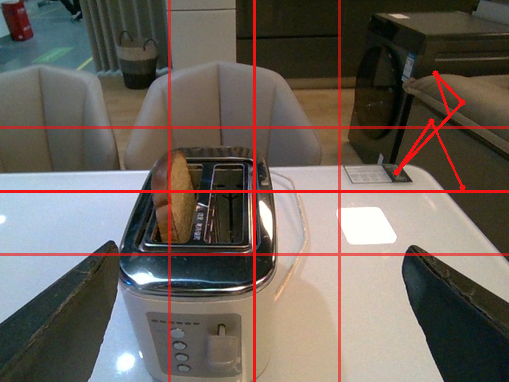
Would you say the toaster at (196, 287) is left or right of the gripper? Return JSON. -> {"result": "left"}
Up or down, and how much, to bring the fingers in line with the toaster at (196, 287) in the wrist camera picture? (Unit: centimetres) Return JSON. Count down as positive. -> {"down_cm": 15.2}
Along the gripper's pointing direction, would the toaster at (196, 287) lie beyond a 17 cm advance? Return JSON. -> {"result": false}
